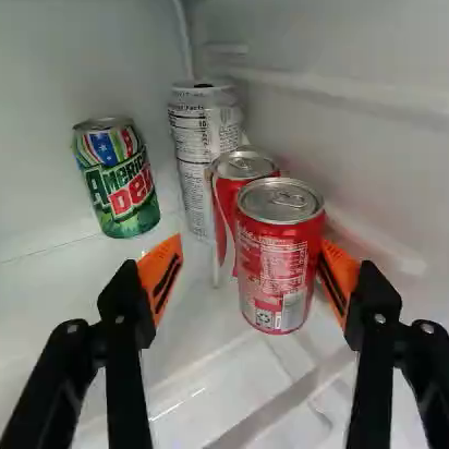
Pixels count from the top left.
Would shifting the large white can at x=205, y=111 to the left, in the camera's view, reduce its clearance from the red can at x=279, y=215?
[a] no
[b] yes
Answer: a
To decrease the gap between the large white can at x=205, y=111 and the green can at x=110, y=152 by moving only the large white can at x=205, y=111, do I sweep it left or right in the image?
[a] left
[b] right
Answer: a
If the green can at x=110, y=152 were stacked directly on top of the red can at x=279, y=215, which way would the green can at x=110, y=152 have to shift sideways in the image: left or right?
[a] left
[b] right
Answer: b
